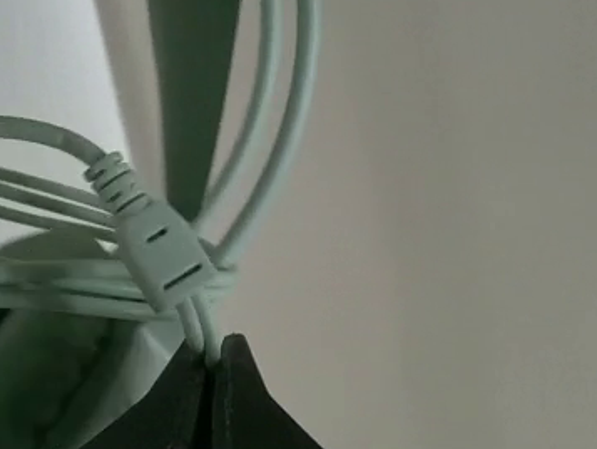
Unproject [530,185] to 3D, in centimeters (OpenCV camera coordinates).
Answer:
(16.5, -2.7, 48.9)

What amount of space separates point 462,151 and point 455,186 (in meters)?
0.027

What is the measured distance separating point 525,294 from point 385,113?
0.173m

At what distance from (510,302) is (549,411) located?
0.320 ft

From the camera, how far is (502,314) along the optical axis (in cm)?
52.7

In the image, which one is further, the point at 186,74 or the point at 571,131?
the point at 571,131

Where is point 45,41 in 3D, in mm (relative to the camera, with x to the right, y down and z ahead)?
(-206, -149, 530)

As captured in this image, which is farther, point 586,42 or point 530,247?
point 530,247

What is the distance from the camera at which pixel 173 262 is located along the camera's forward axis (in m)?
0.124

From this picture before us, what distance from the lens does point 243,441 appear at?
8.3 cm

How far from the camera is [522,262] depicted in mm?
508

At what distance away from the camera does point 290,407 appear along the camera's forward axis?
0.643m

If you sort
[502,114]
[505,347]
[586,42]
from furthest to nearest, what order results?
[505,347] → [502,114] → [586,42]

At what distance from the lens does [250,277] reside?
61.3 cm

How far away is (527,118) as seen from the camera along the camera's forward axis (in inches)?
18.73

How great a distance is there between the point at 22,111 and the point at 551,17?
384mm

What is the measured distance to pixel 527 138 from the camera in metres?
0.480

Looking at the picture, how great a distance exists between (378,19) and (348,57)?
35mm

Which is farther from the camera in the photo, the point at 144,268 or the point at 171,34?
the point at 171,34

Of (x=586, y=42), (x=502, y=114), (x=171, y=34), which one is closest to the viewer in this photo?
(x=171, y=34)

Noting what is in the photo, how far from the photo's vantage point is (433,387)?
572mm

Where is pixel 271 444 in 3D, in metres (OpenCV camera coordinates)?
(-0.003, 0.028, 0.082)

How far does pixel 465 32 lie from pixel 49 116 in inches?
12.79
